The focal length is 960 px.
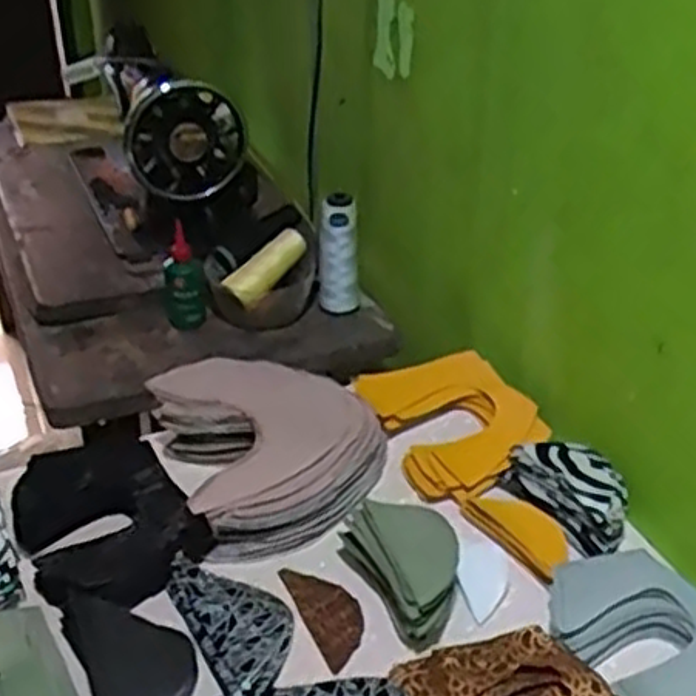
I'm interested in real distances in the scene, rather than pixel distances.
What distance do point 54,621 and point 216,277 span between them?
1.452 ft

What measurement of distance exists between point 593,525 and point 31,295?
2.258ft

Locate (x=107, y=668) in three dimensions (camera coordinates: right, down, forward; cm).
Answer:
(-16.9, 22.5, 67.2)

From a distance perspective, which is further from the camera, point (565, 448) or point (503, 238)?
point (503, 238)

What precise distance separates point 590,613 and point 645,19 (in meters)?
0.425

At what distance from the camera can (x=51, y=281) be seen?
44.81 inches

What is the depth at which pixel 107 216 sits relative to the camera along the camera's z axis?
1.261m

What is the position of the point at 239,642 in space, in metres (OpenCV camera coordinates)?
(-0.077, 0.211, 0.683)

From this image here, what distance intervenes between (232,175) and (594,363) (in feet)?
1.713

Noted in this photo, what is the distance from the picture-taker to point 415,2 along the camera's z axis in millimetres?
976

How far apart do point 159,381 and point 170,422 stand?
3.7 centimetres

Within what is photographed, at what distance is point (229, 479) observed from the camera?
0.794m

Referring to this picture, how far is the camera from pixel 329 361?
1.064 m

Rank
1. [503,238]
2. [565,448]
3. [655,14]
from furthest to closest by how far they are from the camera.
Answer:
[503,238] → [565,448] → [655,14]

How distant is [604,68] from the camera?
28.60 inches

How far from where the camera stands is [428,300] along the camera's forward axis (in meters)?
1.064

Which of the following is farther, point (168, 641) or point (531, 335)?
point (531, 335)

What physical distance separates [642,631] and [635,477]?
0.454 feet

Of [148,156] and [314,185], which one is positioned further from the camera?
[314,185]

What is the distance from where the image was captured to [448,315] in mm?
1028

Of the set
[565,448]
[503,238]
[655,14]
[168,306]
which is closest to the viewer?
[655,14]

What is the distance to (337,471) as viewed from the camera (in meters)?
0.804

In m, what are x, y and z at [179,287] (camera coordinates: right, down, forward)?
(-0.182, -0.065, 1.054)
